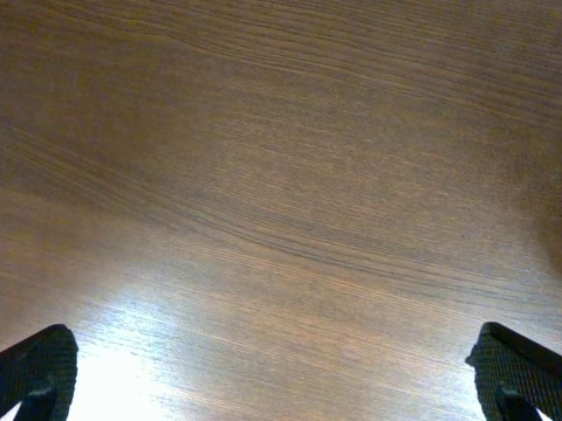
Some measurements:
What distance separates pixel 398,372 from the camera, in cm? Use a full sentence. From the lens, pixel 398,372 is about 36.7 centimetres away.
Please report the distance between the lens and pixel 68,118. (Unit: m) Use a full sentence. The depth of pixel 68,118 is 0.381 metres.
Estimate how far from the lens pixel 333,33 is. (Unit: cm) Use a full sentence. Along the camera's viewing axis, pixel 333,33 is 32.6 centimetres out.
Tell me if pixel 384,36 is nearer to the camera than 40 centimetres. Yes
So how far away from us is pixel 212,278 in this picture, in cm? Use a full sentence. Looking through the camera, pixel 212,278 is about 38.3 centimetres away.
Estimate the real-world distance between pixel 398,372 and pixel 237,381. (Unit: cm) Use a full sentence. The 3D distance between pixel 398,372 and pixel 237,381 comes to 16.5 centimetres.
